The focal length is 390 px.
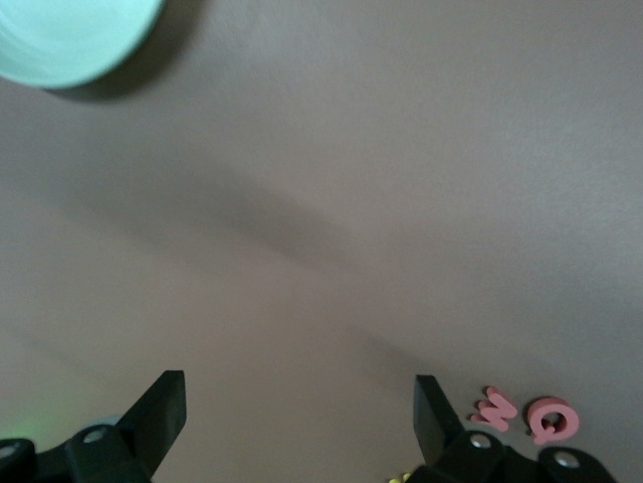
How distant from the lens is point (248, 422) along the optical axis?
1.113ft

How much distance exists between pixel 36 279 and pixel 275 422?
24.1cm

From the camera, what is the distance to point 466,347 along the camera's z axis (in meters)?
0.286

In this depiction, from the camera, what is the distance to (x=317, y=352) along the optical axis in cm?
30.8

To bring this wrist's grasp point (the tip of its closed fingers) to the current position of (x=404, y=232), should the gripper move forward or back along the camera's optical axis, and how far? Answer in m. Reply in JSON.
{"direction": "forward", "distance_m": 0.106}

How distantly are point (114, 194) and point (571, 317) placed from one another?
13.60 inches

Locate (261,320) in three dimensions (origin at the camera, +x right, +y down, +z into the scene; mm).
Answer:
(-50, 59, 308)

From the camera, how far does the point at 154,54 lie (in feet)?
0.863

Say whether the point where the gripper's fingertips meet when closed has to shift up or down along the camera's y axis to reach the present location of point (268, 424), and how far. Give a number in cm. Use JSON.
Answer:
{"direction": "down", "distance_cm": 9.2}

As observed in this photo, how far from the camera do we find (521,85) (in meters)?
0.233

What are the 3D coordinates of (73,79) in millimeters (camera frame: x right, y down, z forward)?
(-161, -106, 247)

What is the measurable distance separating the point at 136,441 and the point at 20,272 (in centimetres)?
30.6

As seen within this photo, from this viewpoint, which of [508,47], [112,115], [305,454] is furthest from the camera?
[305,454]

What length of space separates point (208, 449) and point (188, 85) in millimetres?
311

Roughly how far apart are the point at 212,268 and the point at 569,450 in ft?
0.837

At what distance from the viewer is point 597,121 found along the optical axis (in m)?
0.232

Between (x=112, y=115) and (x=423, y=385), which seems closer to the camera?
(x=423, y=385)

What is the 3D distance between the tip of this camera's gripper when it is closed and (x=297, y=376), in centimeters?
16.0

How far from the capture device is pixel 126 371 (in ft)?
1.136

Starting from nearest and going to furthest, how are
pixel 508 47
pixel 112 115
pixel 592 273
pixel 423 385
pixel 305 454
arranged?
pixel 423 385 < pixel 508 47 < pixel 592 273 < pixel 112 115 < pixel 305 454

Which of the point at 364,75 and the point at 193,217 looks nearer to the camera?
the point at 364,75

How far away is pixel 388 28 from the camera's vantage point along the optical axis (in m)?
0.236

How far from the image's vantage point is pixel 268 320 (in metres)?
0.307

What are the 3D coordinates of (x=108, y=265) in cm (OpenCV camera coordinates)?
(-17.8, 1.6, 31.8)

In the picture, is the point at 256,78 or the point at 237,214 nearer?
the point at 256,78

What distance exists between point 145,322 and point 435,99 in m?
0.284

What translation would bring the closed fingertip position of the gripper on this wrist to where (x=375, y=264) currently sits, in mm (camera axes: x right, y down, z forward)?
(47, -49, 115)
